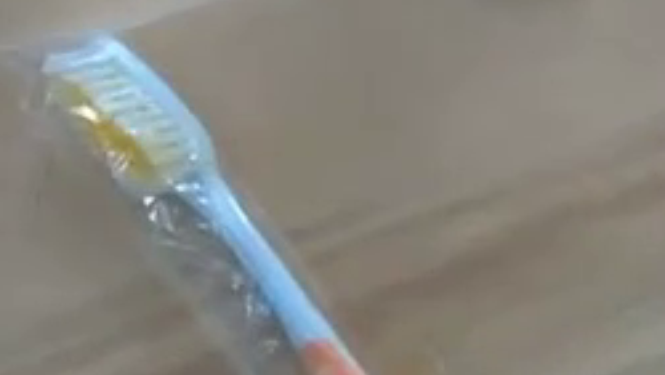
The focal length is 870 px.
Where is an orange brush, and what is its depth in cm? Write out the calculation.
Position in the image: (246, 283)
Endpoints: (192, 308), (273, 248)
Size in pixels = √((273 − 192)² + (308 − 248)²) = 101 px
True size ≈ 1.8 cm
Depth = focal length × true size / size in pixels = 870 × 1.8 / 101 = 15.5 cm
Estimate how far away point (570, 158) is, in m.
0.16
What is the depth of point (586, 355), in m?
0.16
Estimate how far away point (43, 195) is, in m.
0.15
